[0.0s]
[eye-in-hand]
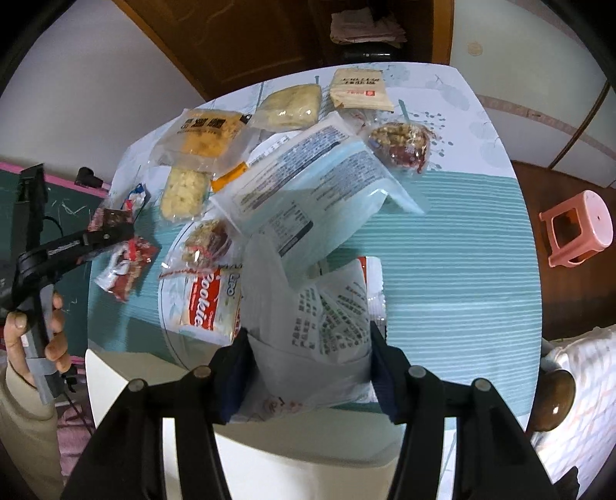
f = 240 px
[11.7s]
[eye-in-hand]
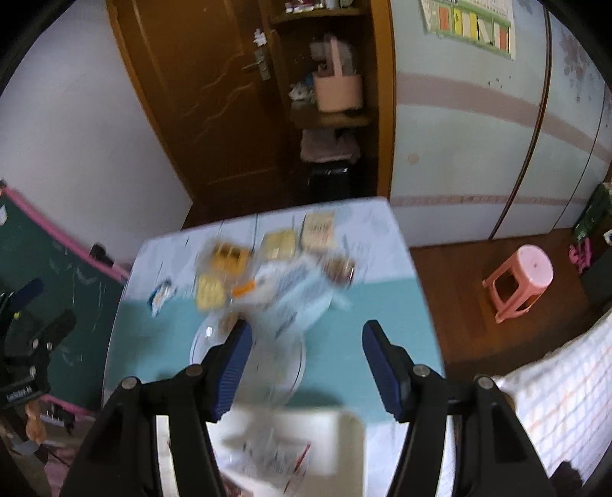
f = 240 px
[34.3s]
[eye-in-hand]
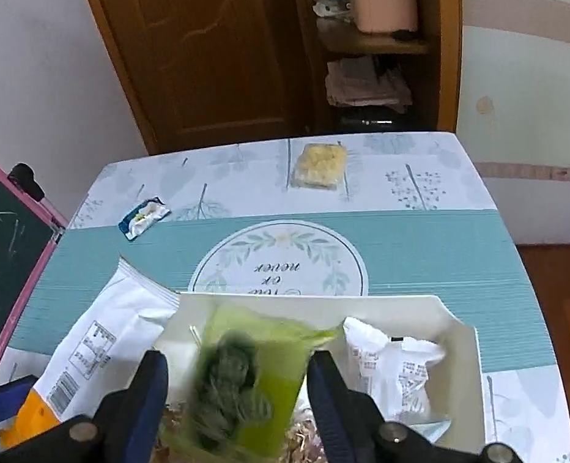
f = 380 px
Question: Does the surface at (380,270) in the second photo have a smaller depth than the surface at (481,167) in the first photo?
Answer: No.

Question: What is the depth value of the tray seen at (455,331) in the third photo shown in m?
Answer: 0.272 m.

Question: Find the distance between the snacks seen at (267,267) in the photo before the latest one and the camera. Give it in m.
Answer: 0.400 m.

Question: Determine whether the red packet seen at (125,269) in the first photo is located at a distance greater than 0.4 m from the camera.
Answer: No.

